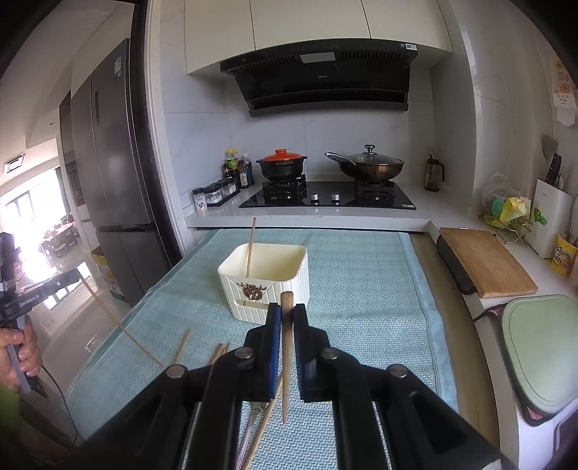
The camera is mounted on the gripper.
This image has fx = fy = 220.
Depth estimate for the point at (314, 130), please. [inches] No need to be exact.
45 inches
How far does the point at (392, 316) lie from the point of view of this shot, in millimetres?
407 millimetres
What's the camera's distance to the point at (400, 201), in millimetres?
840 millimetres
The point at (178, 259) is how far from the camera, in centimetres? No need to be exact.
101 centimetres
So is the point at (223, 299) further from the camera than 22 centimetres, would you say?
yes
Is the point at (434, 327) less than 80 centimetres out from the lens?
yes
